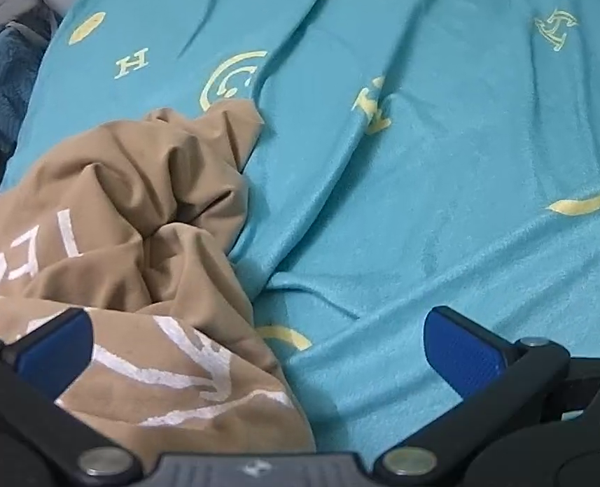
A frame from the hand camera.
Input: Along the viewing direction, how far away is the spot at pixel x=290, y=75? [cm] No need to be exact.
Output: around 40 centimeters
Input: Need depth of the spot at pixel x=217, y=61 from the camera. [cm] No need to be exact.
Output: around 46 centimeters
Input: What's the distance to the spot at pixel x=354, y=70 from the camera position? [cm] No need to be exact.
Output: around 38 centimeters
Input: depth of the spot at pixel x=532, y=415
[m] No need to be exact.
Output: around 0.08 meters
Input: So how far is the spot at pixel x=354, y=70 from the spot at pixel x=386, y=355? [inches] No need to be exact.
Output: around 9 inches
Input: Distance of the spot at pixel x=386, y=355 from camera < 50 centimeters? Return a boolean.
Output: true
